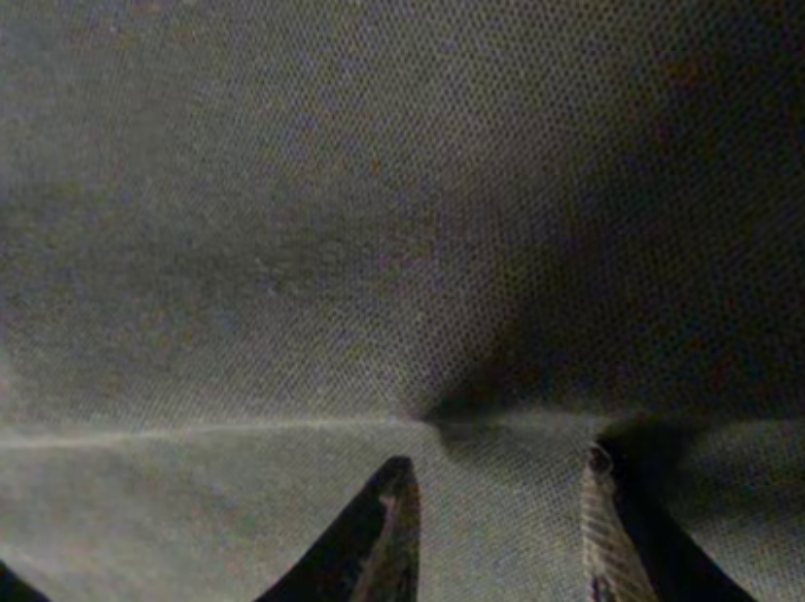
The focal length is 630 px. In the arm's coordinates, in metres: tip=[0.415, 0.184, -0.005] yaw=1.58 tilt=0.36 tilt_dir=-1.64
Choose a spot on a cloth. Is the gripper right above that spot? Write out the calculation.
Cloth: pixel (463, 179)
Spot straight below the gripper: (514, 470)
Error right in the image ~ -0.008 m
Error up in the image ~ 0.047 m
Image right, in the arm's axes = (cos(yaw), sin(yaw)) = (cos(1.58), sin(1.58)) = (-0.009, 1.000)
Image up, in the arm's axes = (-sin(yaw), cos(yaw)) = (-1.000, -0.009)
Move = error right * image right + error up * image up = -0.008 * (-0.009, 1.000) + 0.047 * (-1.000, -0.009) = (-0.047, -0.008) m
Goal = tip + move = (0.415, 0.184) + (-0.047, -0.008) = (0.368, 0.176) m
Length of the move = sqrt((-0.047)**2 + (-0.008)**2) = 0.048 m
Lined up (within 0.02 m)? 0.048 >= 0.02, so no
